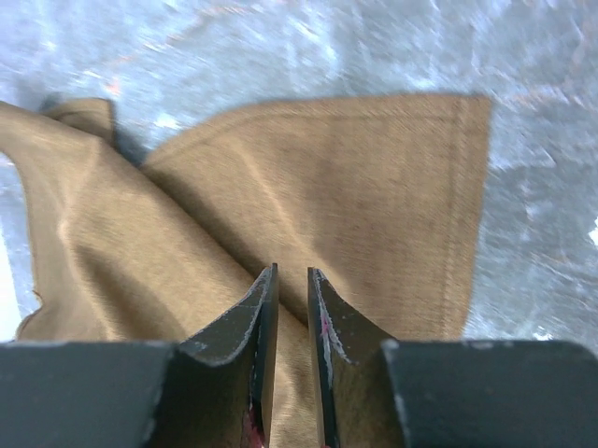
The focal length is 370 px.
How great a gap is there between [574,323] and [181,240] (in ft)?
0.653

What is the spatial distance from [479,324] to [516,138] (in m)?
0.080

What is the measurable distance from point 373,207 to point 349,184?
0.016 meters

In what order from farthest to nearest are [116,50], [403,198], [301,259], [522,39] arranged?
1. [116,50]
2. [301,259]
3. [403,198]
4. [522,39]

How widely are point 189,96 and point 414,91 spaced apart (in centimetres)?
13.4

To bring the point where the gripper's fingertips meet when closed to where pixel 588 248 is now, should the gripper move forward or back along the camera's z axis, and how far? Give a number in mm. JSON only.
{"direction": "back", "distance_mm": 19}

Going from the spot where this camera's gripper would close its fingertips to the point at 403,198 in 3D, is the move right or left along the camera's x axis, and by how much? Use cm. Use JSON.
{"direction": "right", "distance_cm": 4.9}

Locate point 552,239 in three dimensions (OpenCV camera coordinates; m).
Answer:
(0.095, 0.005, 0.135)

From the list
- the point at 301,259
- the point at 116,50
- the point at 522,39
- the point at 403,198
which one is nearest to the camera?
the point at 522,39

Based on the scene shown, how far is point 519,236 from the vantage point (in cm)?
14.1

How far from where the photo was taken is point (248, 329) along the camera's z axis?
0.085m

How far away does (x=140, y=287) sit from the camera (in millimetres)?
259

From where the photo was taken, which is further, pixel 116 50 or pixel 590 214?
pixel 116 50

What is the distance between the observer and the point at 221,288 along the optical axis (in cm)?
21.4

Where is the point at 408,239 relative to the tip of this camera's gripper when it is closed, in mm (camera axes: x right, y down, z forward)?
(53, -14, 17)

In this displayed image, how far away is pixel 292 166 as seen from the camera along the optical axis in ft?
0.623

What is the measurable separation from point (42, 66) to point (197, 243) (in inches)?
8.73

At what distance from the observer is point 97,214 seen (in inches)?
9.91

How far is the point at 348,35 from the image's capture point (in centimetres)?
15.6

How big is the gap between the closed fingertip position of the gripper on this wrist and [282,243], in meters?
0.060

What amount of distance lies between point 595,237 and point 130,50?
0.266 m

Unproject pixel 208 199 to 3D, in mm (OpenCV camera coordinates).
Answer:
(-56, -16, 231)

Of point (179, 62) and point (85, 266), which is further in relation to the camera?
point (85, 266)

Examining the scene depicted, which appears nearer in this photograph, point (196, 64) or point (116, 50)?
point (196, 64)

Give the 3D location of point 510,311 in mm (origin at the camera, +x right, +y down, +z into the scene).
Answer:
(88, 36, 150)

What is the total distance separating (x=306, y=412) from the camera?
0.192 m

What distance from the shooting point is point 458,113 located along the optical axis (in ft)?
0.462
